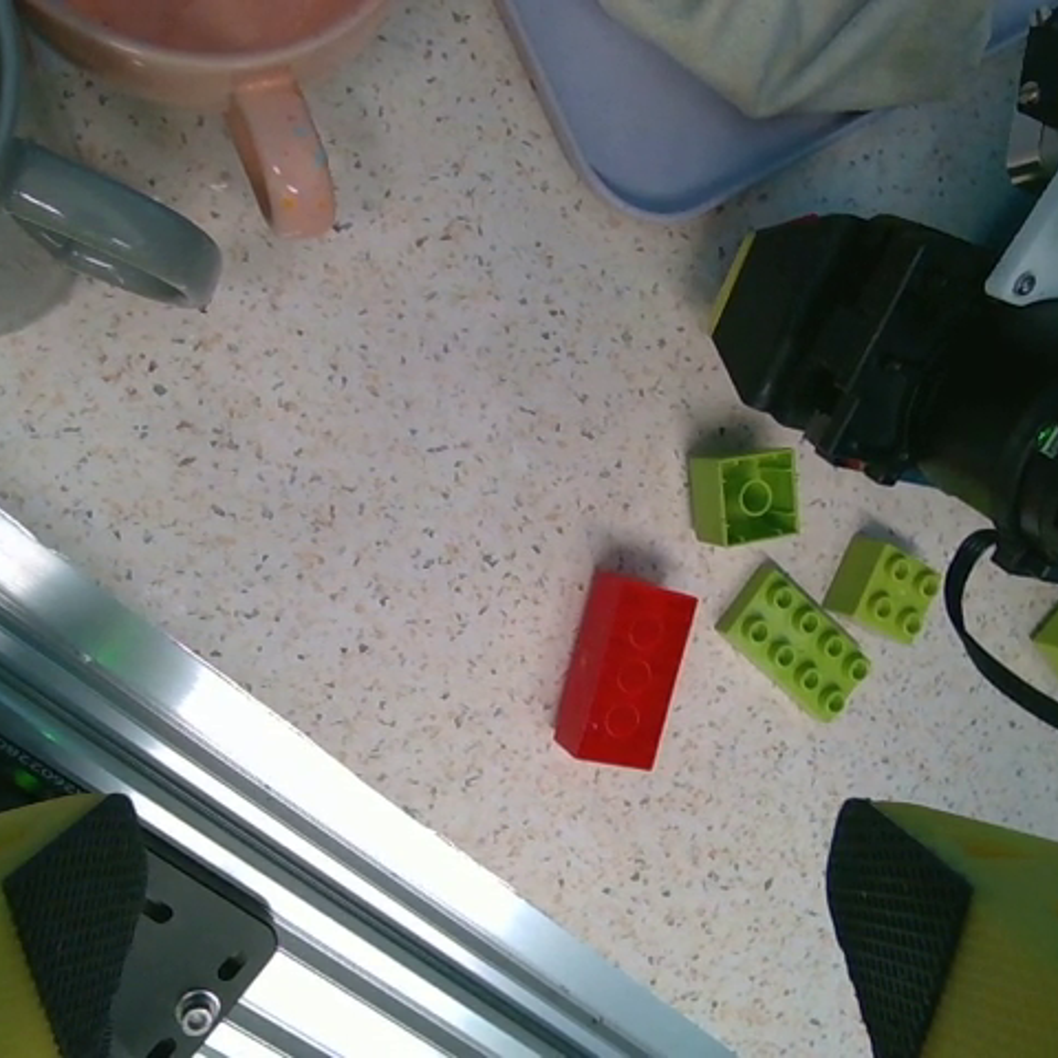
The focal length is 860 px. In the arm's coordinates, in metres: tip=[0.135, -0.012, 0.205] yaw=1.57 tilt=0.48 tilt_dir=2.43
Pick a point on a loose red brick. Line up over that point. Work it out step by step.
Loose red brick: pixel (629, 668)
Going straight down, the gripper lands at: (293, 566)
Gap right in the picture ≈ 0.110 m
Gap up in the picture ≈ -0.037 m
Picture right, in the arm's axes = (cos(yaw), sin(yaw)) = (cos(1.57), sin(1.57)) = (0.001, 1.000)
Picture up, in the arm's axes = (-sin(yaw), cos(yaw)) = (-1.000, 0.001)
Move = gap right · picture right + gap up · picture up = 0.110 · (0.001, 1.000) + (-0.037) · (-1.000, 0.001) = (0.037, 0.110) m
New position = tip + move = (0.135, -0.012) + (0.037, 0.110) = (0.172, 0.098) m
Distance to move = √(0.037² + 0.110²) = 0.116 m
Already lined up (within 0.02 m)? 0.116 ≥ 0.02, so no
